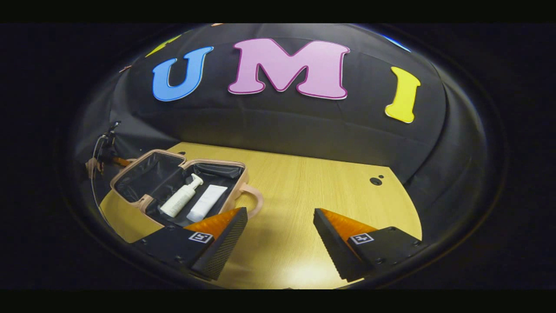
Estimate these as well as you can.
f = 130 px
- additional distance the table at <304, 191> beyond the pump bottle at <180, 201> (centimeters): 13.9
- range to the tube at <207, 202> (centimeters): 28.7
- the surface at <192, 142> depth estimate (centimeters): 57.6
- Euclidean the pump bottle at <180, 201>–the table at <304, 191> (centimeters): 35.3
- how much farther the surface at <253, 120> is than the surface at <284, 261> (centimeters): 24.0
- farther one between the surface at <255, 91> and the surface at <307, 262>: surface at <255, 91>
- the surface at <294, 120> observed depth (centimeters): 41.5
